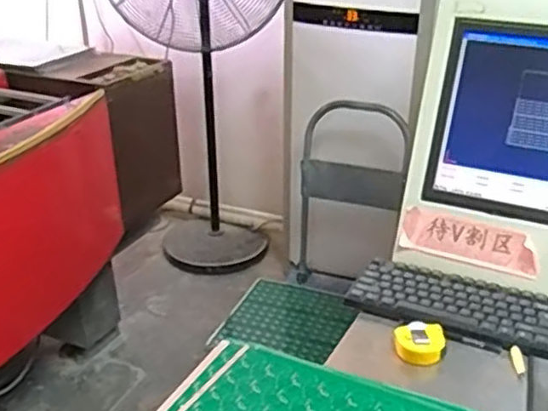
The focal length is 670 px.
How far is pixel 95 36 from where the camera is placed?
270.7 centimetres

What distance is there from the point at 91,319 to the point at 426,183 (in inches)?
57.13

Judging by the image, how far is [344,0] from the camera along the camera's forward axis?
207.7cm

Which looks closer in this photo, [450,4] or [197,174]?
[450,4]

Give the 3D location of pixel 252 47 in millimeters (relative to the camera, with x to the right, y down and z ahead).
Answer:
(-75, -551, 2398)

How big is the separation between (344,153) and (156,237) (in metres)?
1.02

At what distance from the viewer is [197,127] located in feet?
8.73

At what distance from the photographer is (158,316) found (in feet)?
7.80

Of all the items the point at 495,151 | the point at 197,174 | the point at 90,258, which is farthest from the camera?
the point at 197,174

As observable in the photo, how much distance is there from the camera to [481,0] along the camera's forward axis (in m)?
0.96

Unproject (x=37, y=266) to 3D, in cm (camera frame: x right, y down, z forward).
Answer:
(-54.3, 14.2, 154.8)

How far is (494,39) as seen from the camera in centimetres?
96.2

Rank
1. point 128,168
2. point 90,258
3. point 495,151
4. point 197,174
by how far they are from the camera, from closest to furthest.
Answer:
1. point 495,151
2. point 90,258
3. point 128,168
4. point 197,174

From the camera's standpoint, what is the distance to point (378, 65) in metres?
2.10

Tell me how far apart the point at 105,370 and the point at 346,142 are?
1.06 metres

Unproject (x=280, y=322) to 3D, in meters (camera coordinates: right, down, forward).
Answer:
(0.020, 0.367, 2.067)

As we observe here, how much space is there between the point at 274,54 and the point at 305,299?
34.35 inches

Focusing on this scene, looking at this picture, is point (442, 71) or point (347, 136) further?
point (347, 136)

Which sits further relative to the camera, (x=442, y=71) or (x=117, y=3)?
(x=117, y=3)

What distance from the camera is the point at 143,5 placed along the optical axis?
95.65 inches

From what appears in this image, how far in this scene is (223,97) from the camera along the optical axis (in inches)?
100.64

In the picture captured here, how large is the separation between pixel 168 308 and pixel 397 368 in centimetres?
166.9

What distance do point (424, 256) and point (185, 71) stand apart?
5.513 ft
